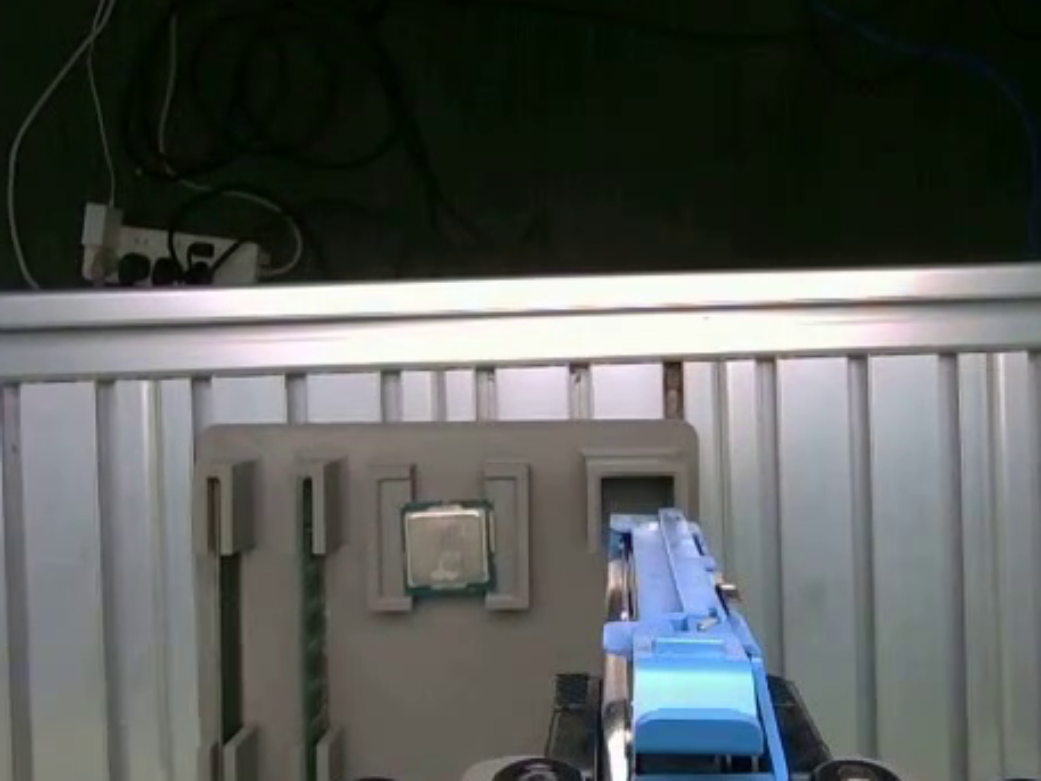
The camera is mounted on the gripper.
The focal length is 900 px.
After rotating the image 180 degrees, does the disk appear to the left of the small square chip at (447, 552)? Answer: yes
Relative to the disk, does the small square chip at (447, 552) belong to the foreground or the background of the shot? Answer: the background
If a robot cleared objects in order of distance from the camera, nearest first, would the disk be cleared before the small square chip at (447, 552)? Answer: yes
To lose sight of the disk as quickly as possible by panning, which way should the camera go, right or left? Answer: left
